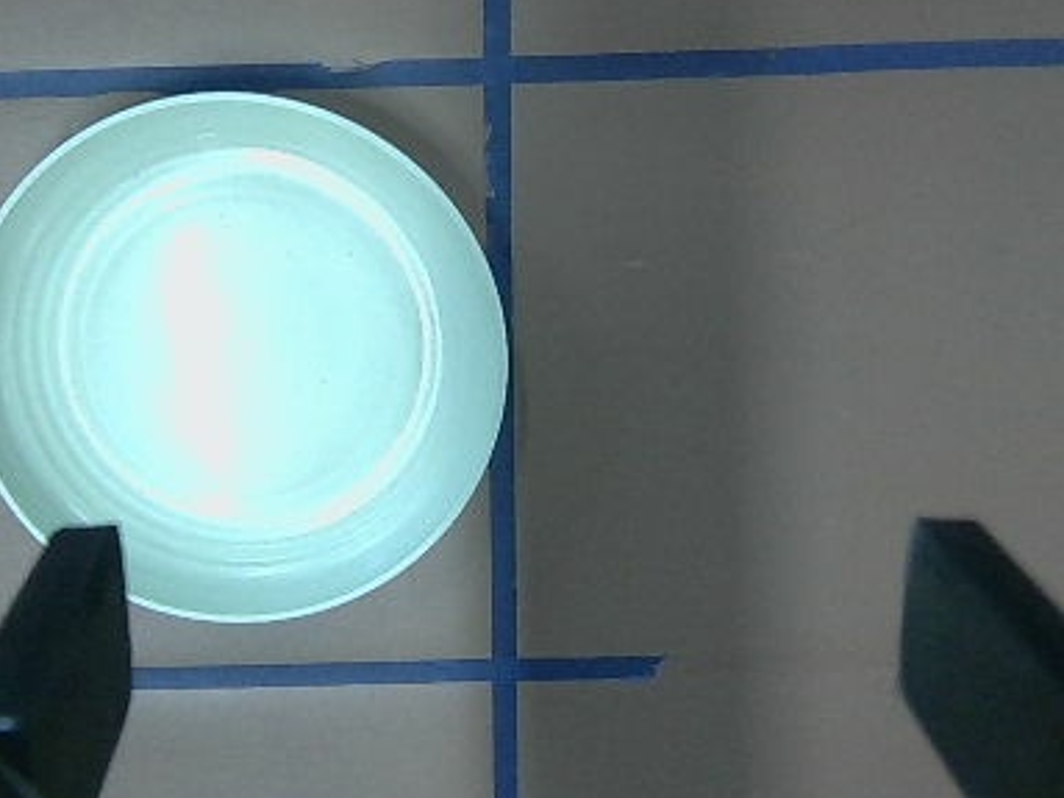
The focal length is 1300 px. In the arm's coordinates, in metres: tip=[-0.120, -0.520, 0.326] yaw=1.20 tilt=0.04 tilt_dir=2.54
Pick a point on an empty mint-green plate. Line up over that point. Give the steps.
Empty mint-green plate: at (237, 354)
Spot straight below the gripper: (463, 203)
Error right in the picture ≈ -0.085 m
Error up in the picture ≈ -0.055 m
Picture right, in the arm's axes = (cos(yaw), sin(yaw)) = (cos(1.20), sin(1.20)) = (0.362, 0.932)
Picture up, in the arm's axes = (-sin(yaw), cos(yaw)) = (-0.932, 0.362)
Move = error right × picture right + error up × picture up = -0.085 × (0.362, 0.932) + (-0.055) × (-0.932, 0.362) = (0.020, -0.099) m
Goal = tip + move = (-0.120, -0.520) + (0.020, -0.099) = (-0.100, -0.619) m
Length of the move = √(0.020² + (-0.099)²) = 0.101 m
Already lined up (within 0.02 m)? 0.101 ≥ 0.02, so no
